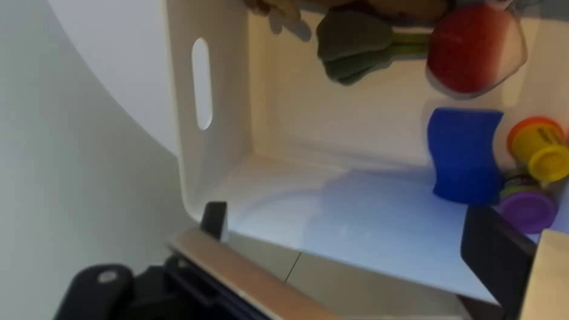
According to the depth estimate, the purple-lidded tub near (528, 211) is 0.473 m from the camera.
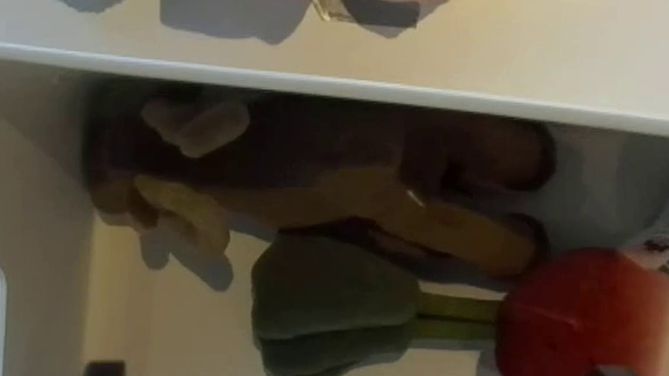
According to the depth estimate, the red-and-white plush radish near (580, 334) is 0.368 m from the camera.
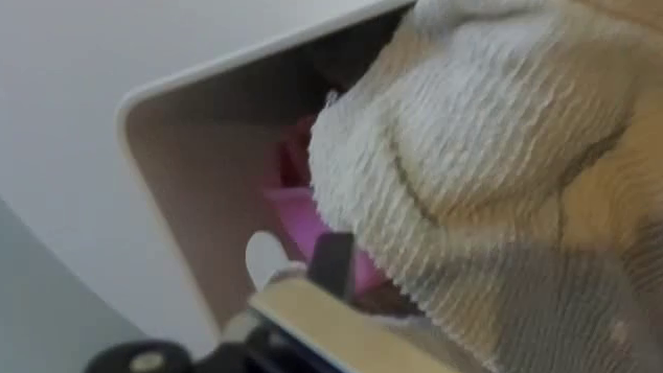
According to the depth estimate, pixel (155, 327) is 0.637 m from the camera.
